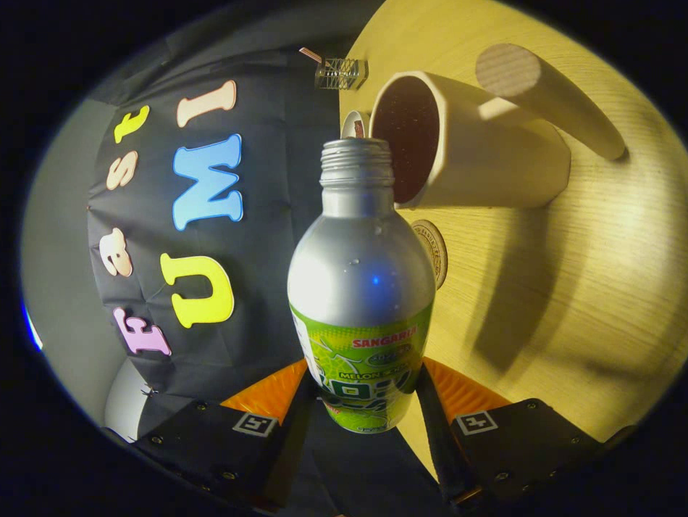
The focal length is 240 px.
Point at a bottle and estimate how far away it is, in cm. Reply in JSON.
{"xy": [362, 277], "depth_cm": 7.7}
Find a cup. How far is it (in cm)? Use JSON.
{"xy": [481, 155], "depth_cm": 8.9}
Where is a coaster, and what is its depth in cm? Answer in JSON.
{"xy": [426, 231], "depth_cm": 30.0}
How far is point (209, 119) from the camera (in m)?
0.581
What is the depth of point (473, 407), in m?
0.078
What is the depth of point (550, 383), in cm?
14.2
